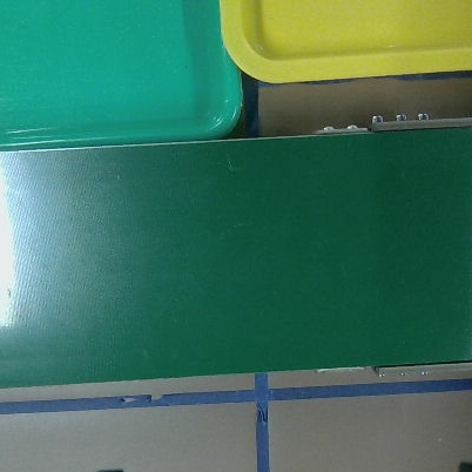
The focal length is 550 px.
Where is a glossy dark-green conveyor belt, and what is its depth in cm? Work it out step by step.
Location: (314, 251)
Edge pixels: (176, 144), (188, 375)
Apparent span = sqrt((188 - 176)**2 + (375 - 144)**2) = 231 px
Actual span ~ 14.7 cm
Distance from the camera = focal length * actual span / apparent span = 550 * 14.7 / 231 = 35.0 cm
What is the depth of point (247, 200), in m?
0.339
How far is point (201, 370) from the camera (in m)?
0.357
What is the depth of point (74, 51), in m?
0.385
